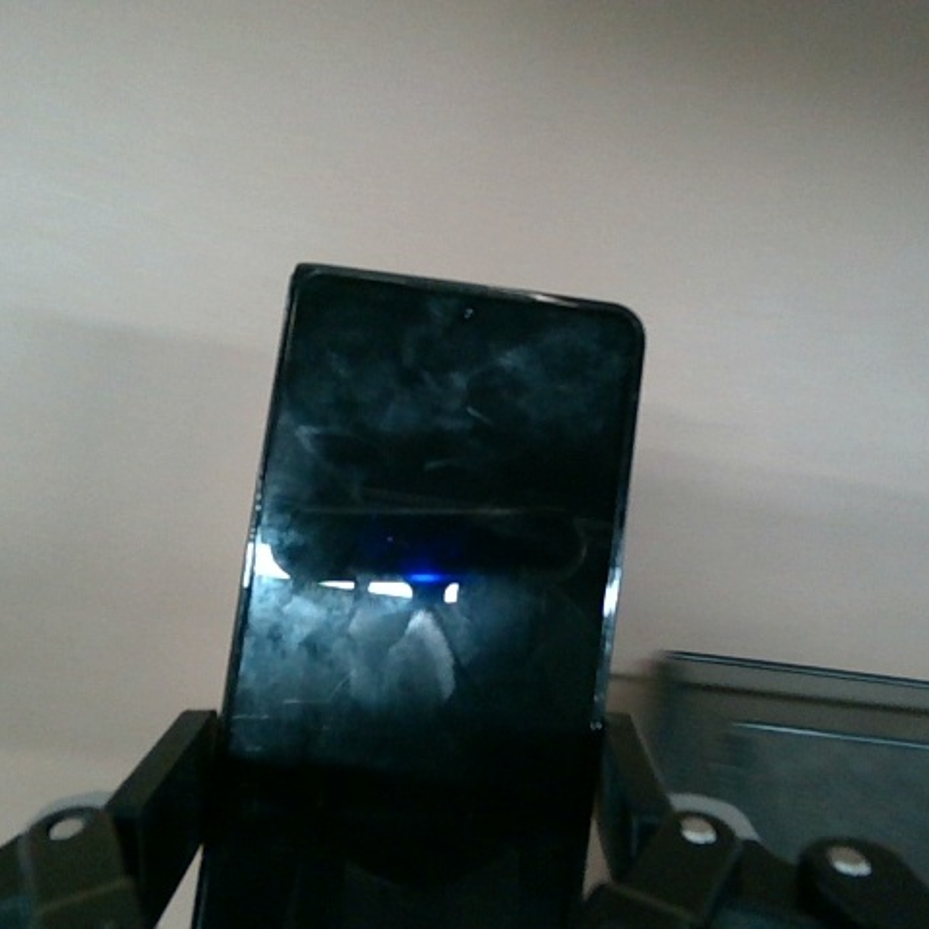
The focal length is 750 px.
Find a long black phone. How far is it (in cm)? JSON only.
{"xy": [415, 688], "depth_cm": 13.9}
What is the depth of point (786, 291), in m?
0.325
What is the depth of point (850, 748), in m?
0.359
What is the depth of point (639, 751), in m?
0.133
